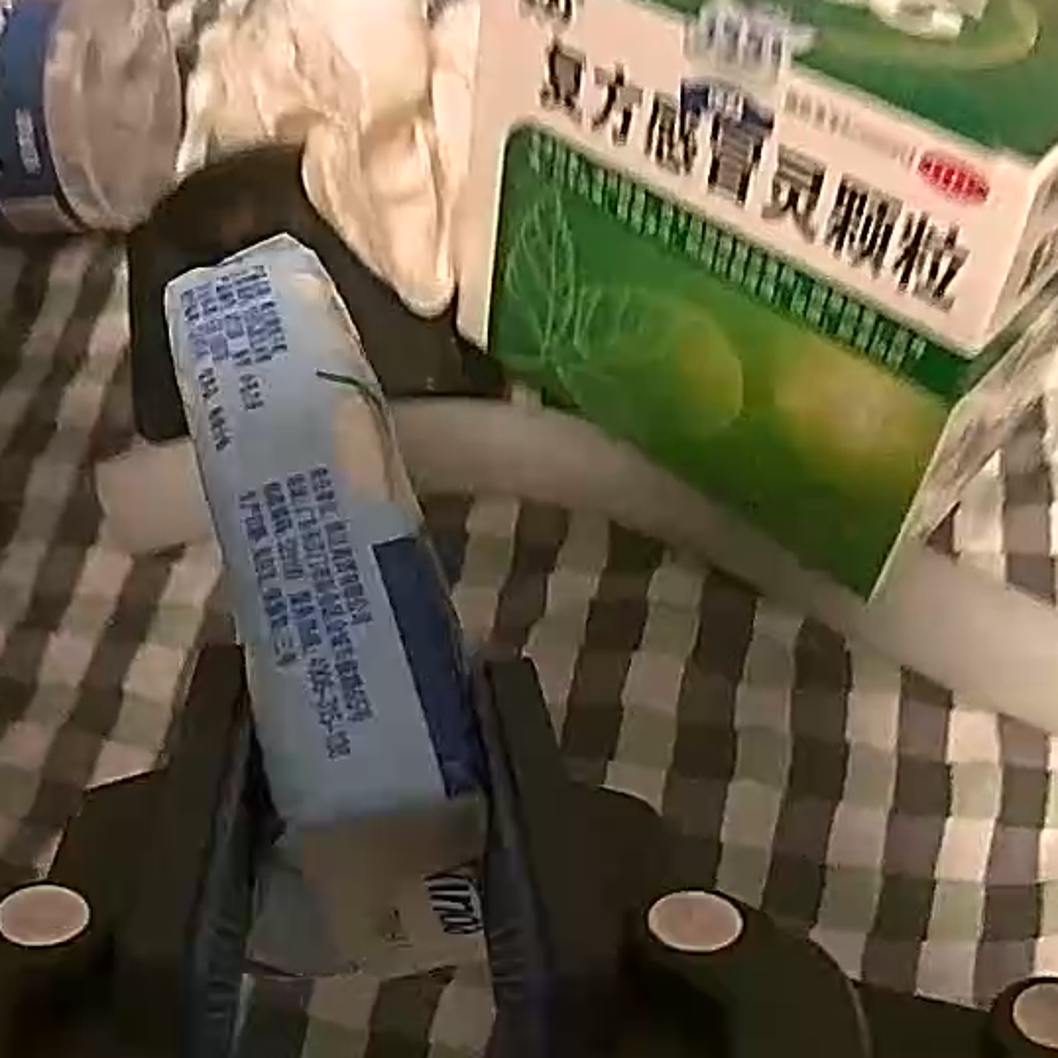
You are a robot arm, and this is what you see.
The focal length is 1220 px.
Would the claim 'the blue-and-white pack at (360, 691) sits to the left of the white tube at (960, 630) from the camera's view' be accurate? yes
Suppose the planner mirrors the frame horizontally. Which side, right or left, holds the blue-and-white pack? right
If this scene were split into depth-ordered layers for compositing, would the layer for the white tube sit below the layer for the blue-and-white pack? yes
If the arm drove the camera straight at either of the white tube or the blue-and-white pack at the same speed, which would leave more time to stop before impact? the white tube
